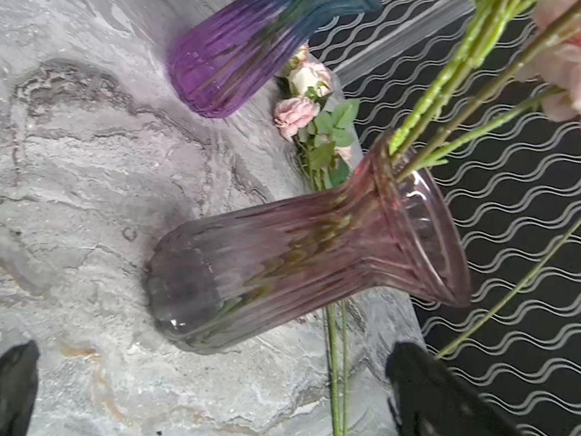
- Tell which is farther away: the surface at (50, 272) or the surface at (569, 244).
- the surface at (569, 244)
- Compute the depth of the surface at (525, 378) in camera coordinates. Answer in meters.
- 0.724 meters
- I want to know how far the surface at (63, 394) is from the camera. Answer in meters.
- 0.229 meters
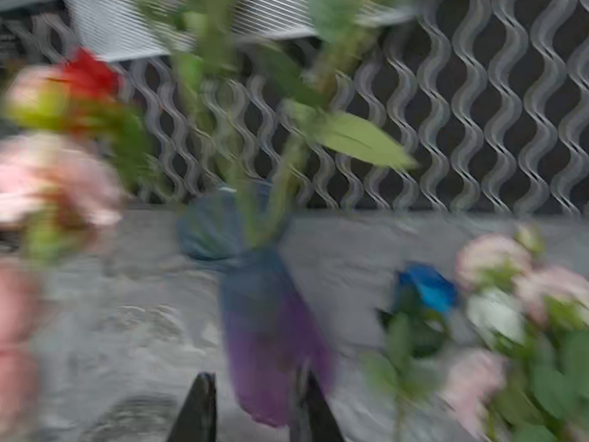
- Tell which is farther away: the surface at (399, 90) or the surface at (23, 41).
- the surface at (23, 41)
- Compute the depth of the surface at (236, 360) in camera coordinates. Answer in meters.
- 0.417 meters
- I want to know how far the surface at (507, 411) is from the camera. Answer in meters.
- 0.396 meters
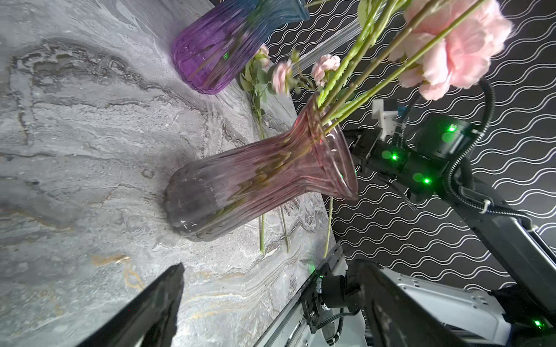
- Tell which is farther away: the surface at (492, 169) or the surface at (115, 43).
- the surface at (492, 169)
- Compute the depth of the surface at (148, 172) in camera coordinates. Answer in meters.
- 0.237 meters
- I want to know how far the surface at (470, 193) is from the camera. Answer in meters.
- 0.299 meters
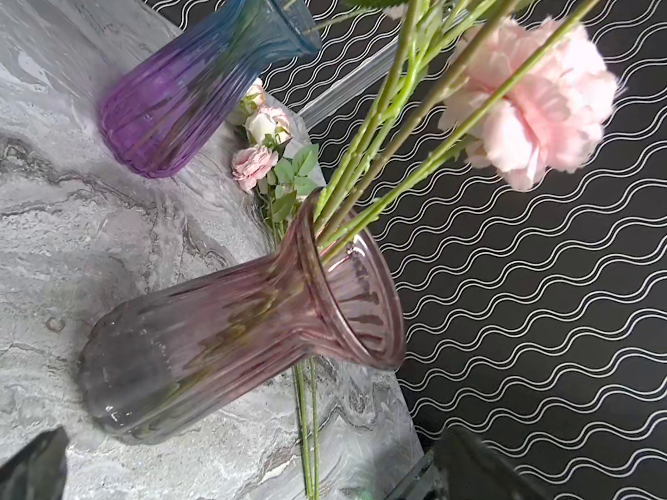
- Tell which is farther away: the surface at (141, 148) or the surface at (656, 16).
- the surface at (656, 16)
- Compute the depth of the surface at (482, 216) in camera coordinates. Answer in meters.
- 0.785 meters
- I want to know how far the surface at (592, 493) is from the camera. Answer in meters.
- 0.664 meters
